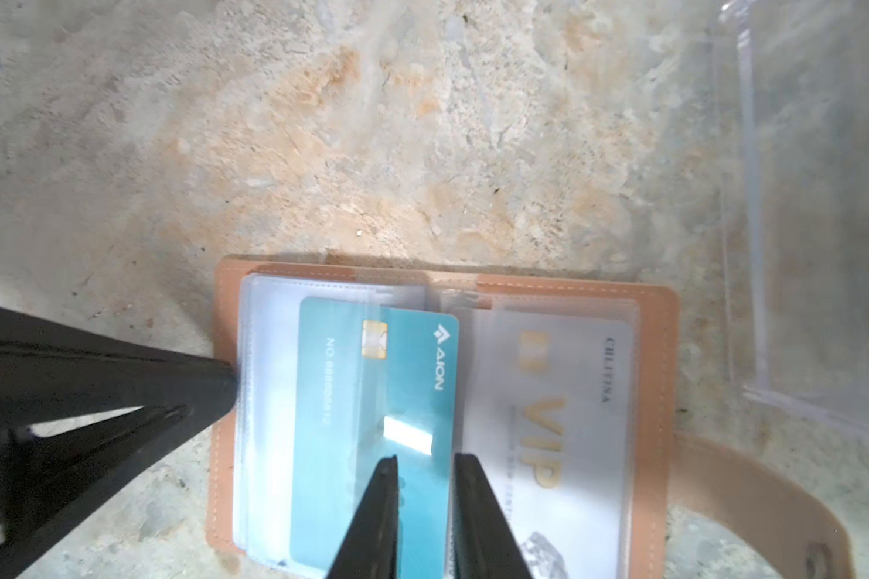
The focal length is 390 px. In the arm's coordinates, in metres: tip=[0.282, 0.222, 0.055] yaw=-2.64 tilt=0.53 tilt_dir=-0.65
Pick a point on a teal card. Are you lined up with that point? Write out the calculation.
Teal card: at (345, 424)
Where the gripper would land: (457, 413)
Gap right in the image: about -0.042 m
Gap up in the image: about -0.008 m
Image right, in the arm's axes = (cos(yaw), sin(yaw)) = (cos(-2.64), sin(-2.64)) = (-0.877, -0.481)
Image up, in the arm's axes = (-sin(yaw), cos(yaw)) = (0.481, -0.877)
Move = gap right * image right + gap up * image up = -0.042 * (-0.877, -0.481) + (-0.008) * (0.481, -0.877) = (0.033, 0.027) m
Target = tip + move = (0.282, 0.222) + (0.033, 0.027) = (0.315, 0.249) m
Length of the move = sqrt(0.033^2 + 0.027^2) = 0.043 m
Lined up (within 0.02 m)? 0.043 >= 0.02, so no
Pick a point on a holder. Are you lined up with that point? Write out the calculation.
Holder: at (223, 424)
Where the gripper would land: (457, 413)
Gap right in the image: about -0.095 m
Gap up in the image: about -0.014 m
Image right, in the arm's axes = (cos(yaw), sin(yaw)) = (cos(-2.64), sin(-2.64)) = (-0.877, -0.481)
Image up, in the arm's axes = (-sin(yaw), cos(yaw)) = (0.481, -0.877)
Move = gap right * image right + gap up * image up = -0.095 * (-0.877, -0.481) + (-0.014) * (0.481, -0.877) = (0.077, 0.058) m
Target = tip + move = (0.282, 0.222) + (0.077, 0.058) = (0.359, 0.280) m
Length of the move = sqrt(0.077^2 + 0.058^2) = 0.096 m
Lined up (within 0.02 m)? 0.096 >= 0.02, so no
